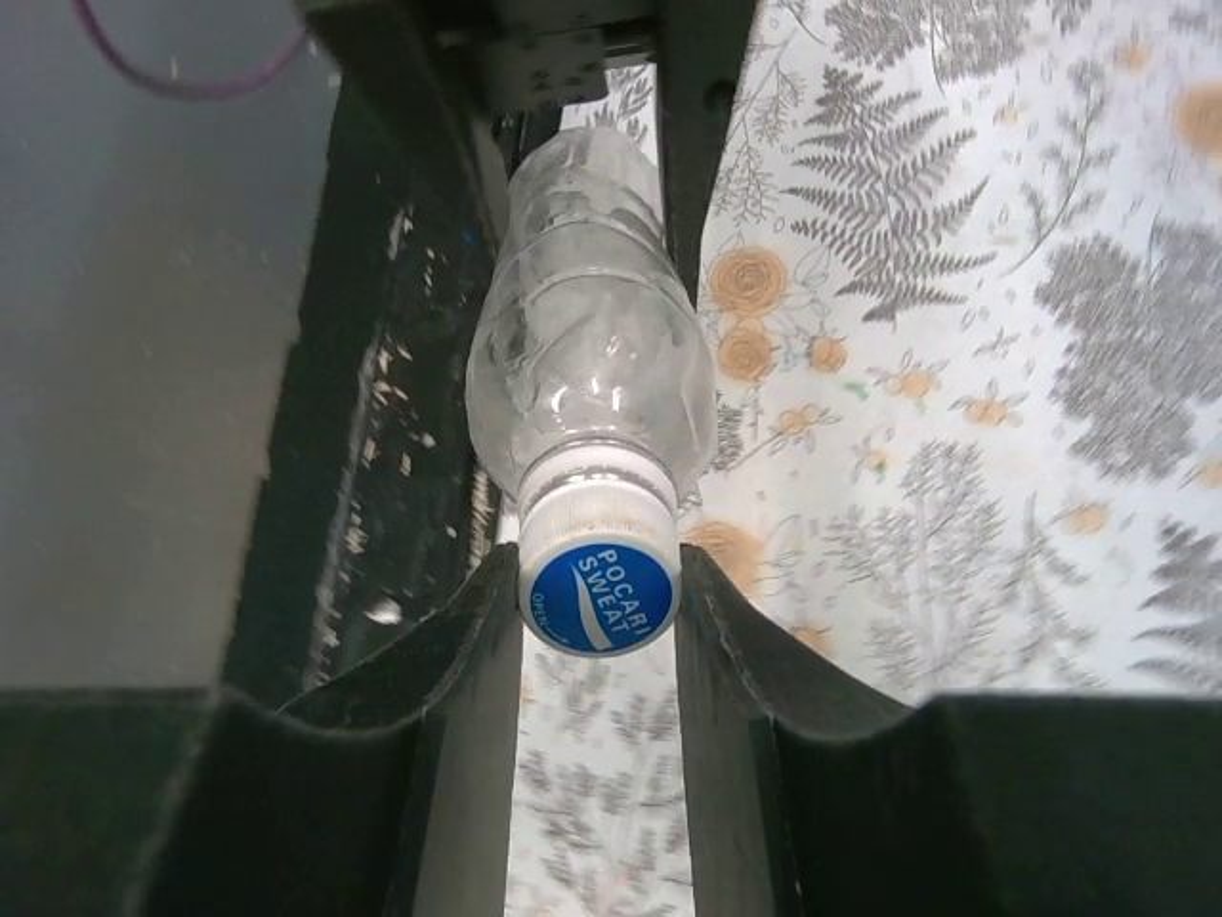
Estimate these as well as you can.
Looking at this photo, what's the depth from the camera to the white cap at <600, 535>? 0.125m
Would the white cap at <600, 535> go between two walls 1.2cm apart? No
